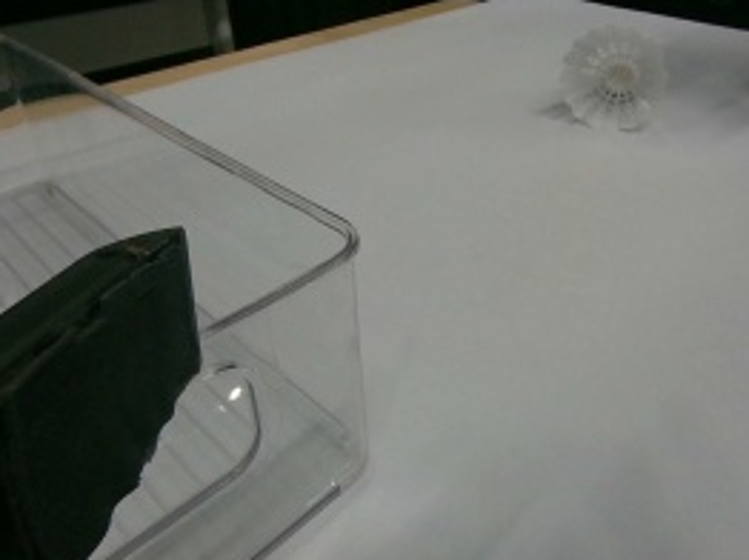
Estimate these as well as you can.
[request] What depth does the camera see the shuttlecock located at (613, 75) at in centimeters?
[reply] 39.2
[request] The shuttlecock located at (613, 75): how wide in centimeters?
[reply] 6.4
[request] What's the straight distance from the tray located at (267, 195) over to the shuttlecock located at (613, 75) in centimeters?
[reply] 29.5
